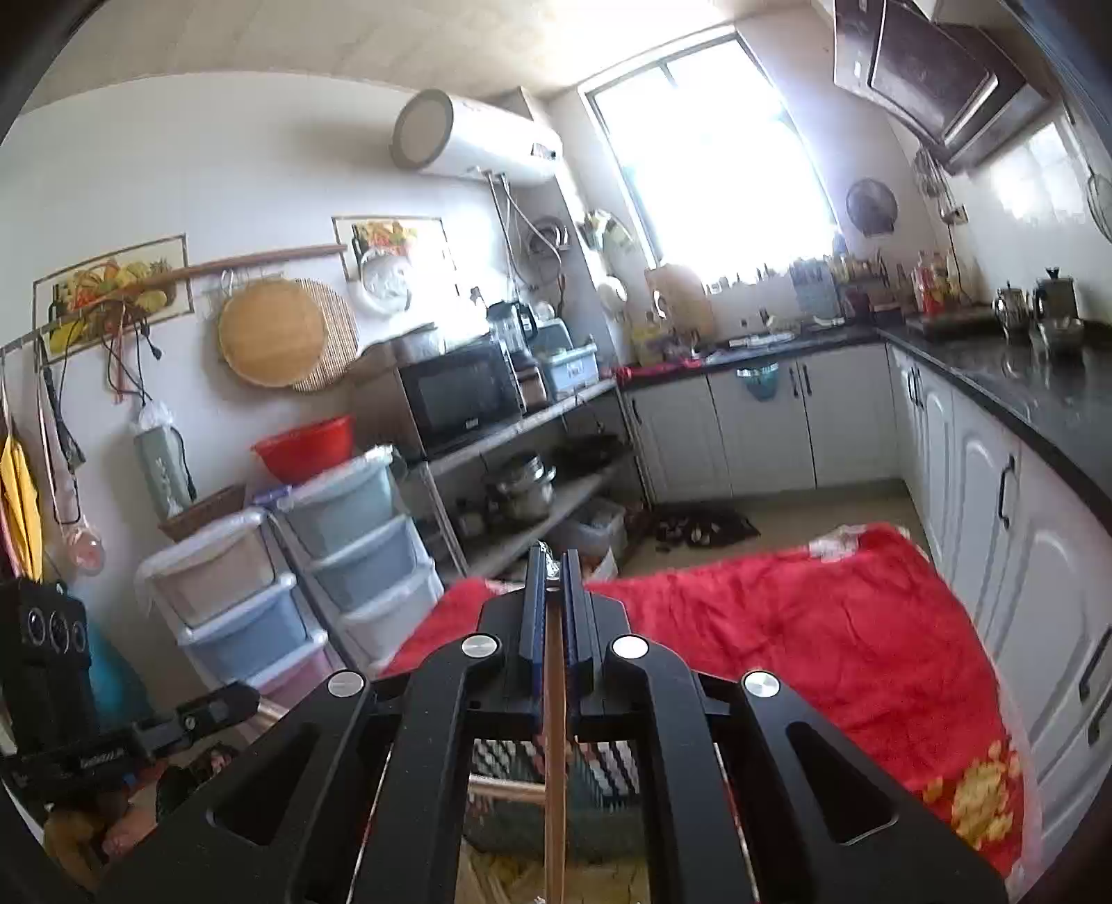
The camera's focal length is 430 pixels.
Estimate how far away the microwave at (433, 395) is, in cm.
120.4
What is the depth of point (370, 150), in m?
1.397
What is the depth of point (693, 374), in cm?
176.6
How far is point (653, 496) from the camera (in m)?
2.098
